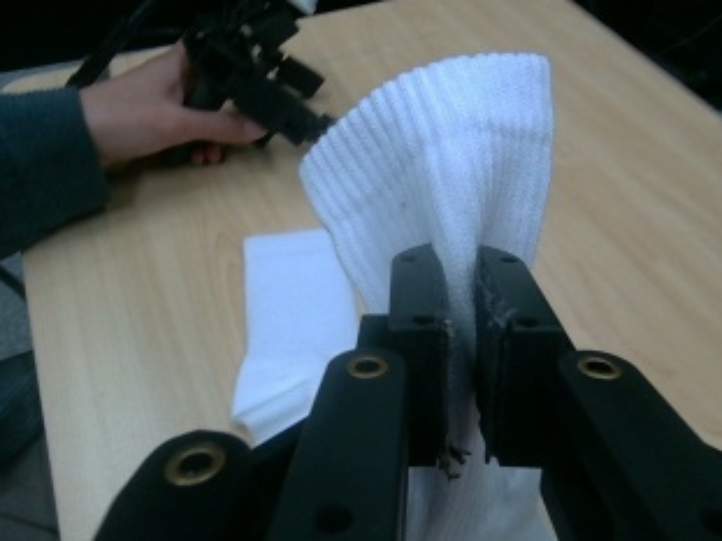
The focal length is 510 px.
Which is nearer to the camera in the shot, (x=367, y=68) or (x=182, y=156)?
(x=182, y=156)

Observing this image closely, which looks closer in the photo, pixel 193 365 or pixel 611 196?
pixel 193 365

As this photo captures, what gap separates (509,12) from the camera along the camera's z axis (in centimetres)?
56.5

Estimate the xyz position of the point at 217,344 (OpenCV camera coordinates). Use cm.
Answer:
(-8.9, 4.6, 32.4)

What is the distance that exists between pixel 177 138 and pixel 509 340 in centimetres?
33.7

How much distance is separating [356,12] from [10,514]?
53.2 centimetres

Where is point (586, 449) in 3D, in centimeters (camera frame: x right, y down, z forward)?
(2.7, 2.2, 5.9)

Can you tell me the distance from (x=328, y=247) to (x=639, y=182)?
270 millimetres

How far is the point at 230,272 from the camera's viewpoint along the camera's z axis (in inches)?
13.99

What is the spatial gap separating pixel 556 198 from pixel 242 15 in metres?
0.27

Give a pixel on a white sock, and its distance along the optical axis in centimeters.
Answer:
(446, 163), 10.3 centimeters

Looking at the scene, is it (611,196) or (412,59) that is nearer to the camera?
(611,196)

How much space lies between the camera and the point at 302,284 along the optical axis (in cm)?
34.5

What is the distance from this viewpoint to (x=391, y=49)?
0.52 meters

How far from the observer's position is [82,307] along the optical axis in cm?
34.0

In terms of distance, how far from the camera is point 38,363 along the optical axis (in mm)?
318

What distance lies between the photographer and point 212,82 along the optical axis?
13.60 inches

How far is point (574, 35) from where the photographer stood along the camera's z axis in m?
0.54
